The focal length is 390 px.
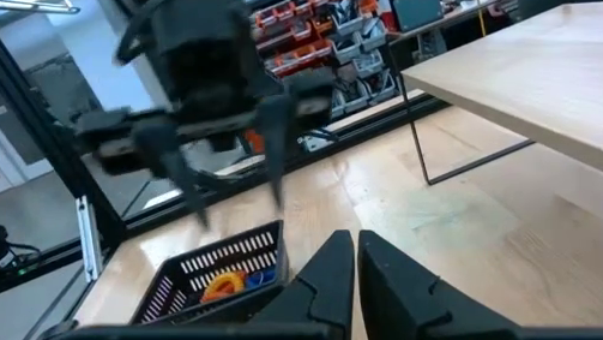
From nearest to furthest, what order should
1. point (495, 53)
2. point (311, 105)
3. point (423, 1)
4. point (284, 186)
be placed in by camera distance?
point (311, 105) < point (495, 53) < point (284, 186) < point (423, 1)

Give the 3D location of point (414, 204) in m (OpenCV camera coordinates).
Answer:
(0.136, 0.042, 0.461)

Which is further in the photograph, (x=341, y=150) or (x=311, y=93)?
(x=341, y=150)

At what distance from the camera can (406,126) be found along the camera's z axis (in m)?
0.693

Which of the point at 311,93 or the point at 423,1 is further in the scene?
the point at 423,1

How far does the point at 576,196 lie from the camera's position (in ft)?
1.187

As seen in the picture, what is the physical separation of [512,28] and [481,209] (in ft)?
0.665

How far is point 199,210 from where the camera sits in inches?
10.30

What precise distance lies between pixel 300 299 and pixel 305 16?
7.376ft

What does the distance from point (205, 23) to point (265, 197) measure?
43.6cm

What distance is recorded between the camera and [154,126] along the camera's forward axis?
0.260m

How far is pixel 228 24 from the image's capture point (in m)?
0.248

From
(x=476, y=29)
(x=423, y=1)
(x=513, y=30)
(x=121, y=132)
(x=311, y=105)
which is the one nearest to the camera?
(x=121, y=132)

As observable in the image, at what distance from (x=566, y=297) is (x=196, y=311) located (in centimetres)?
30.1

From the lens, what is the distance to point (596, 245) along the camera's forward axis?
30.2 cm

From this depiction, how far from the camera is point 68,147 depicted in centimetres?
66.7

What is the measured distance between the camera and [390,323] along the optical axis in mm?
72

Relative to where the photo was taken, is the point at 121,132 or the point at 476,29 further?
the point at 476,29

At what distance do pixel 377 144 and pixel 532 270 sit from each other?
0.393 meters

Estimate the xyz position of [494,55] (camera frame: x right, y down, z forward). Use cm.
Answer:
(17.9, -10.5, 35.4)

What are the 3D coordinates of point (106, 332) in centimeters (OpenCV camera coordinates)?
(-1.8, 1.5, 3.5)

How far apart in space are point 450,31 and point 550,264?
2.333 m

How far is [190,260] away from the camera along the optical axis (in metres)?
0.453
